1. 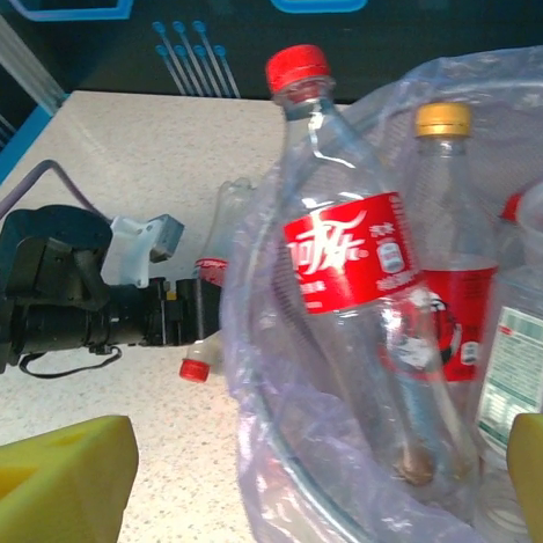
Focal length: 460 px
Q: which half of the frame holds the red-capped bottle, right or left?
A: right
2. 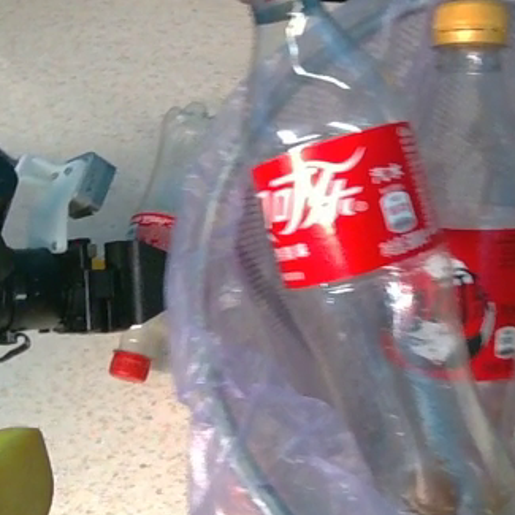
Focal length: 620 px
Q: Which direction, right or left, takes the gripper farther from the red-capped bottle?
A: left
